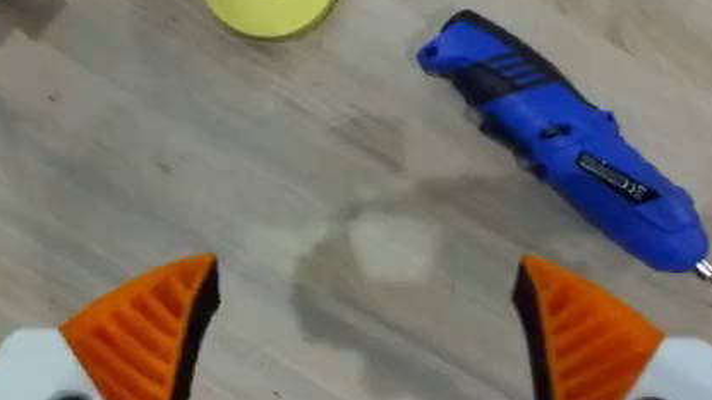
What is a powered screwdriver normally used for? It is used for driving screws in or taking them out.
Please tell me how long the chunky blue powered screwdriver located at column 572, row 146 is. about 7.8 inches
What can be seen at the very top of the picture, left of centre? It is a round yellow object, only partly in view.
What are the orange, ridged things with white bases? The gripper's fingers
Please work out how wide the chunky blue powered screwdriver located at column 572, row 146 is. about 2.1 inches
